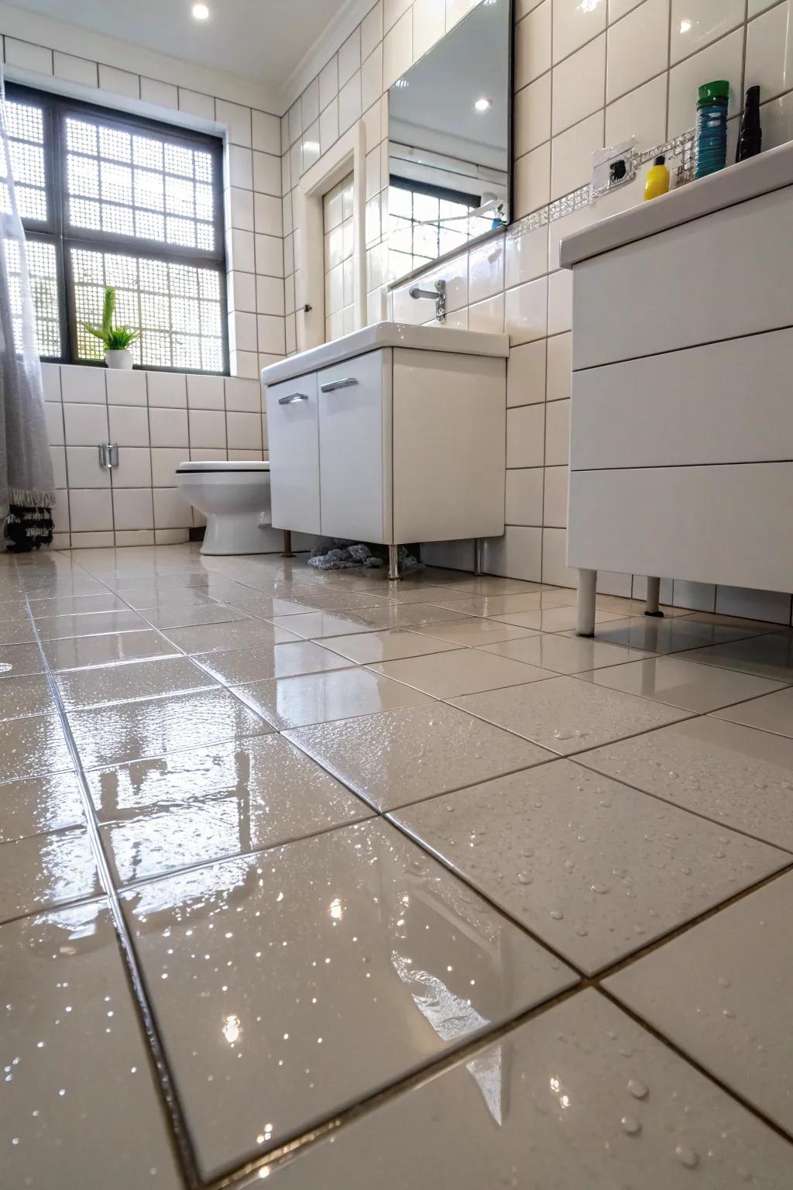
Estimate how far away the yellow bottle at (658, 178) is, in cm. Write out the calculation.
Edge pixels: (659, 155), (655, 198)
Real size ≈ 9.8 cm
Size in pixels = √((659 - 655)² + (198 - 155)²) = 43 px
Focal length ≈ 690 px
Depth = focal length × real size / size in pixels = 690 × 9.8 / 43 = 157.3 cm
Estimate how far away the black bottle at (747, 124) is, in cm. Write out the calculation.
Edge pixels: (758, 85), (746, 159)
Real size ≈ 15.0 cm
Size in pixels = √((758 - 746)² + (159 - 85)²) = 75 px
Depth = focal length × real size / size in pixels = 690 × 15.0 / 75 = 138.0 cm
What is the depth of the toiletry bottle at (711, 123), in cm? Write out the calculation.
Edge pixels: (713, 81), (710, 174)
Real size ≈ 19.7 cm
Size in pixels = √((713 - 710)² + (174 - 81)²) = 93 px
Depth = focal length × real size / size in pixels = 690 × 19.7 / 93 = 146.2 cm
